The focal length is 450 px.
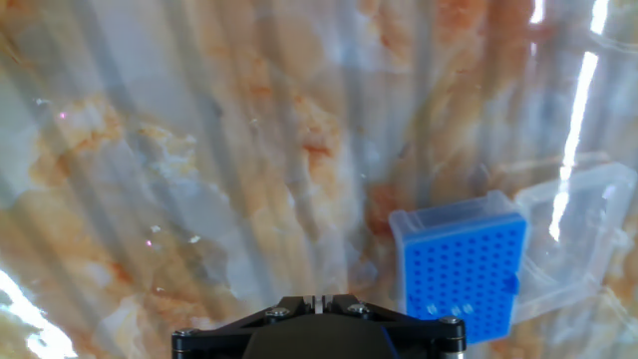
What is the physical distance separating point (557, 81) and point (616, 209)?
0.138 metres

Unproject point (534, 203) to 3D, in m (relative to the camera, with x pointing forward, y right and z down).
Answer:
(0.325, 0.152, 0.013)

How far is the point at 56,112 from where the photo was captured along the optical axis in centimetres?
22.9

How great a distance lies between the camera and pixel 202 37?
0.725ft

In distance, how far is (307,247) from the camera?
31.2cm

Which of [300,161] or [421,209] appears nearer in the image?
[300,161]

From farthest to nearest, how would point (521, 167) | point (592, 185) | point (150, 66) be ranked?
point (592, 185), point (521, 167), point (150, 66)

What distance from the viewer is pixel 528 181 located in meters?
0.313

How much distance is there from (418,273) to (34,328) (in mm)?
264

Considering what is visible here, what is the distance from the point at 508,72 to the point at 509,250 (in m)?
0.117

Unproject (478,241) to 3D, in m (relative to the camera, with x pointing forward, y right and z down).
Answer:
(0.290, 0.100, 0.036)

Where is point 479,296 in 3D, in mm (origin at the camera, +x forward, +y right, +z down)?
(322, 112, 79)

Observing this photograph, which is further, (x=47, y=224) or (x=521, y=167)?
(x=521, y=167)

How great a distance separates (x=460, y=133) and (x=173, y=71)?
0.559 feet

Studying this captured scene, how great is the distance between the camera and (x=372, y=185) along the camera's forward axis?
0.292 m

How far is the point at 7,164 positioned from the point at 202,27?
0.426 ft

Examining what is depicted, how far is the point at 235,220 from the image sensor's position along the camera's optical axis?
0.947 feet

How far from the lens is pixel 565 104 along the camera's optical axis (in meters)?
0.281

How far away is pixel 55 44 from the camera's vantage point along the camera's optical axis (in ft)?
0.693

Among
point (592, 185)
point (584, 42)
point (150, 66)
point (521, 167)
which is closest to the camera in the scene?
point (150, 66)

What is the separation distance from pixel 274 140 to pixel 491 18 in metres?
0.135

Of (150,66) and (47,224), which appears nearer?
(150,66)

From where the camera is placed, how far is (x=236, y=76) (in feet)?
0.772
